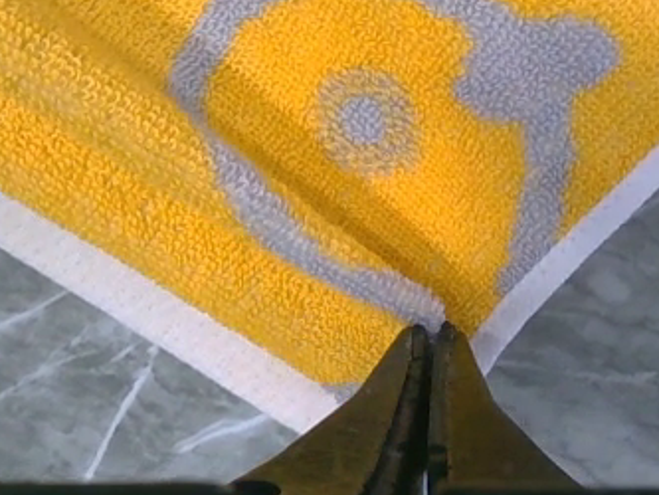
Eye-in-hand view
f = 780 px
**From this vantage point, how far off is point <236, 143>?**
15.4 cm

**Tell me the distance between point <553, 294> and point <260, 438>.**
8.2 cm

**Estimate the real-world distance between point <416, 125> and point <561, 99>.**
2.8 cm

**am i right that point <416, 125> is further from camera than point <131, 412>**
no

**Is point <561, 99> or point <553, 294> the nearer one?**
point <561, 99>

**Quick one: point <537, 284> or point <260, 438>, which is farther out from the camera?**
point <260, 438>

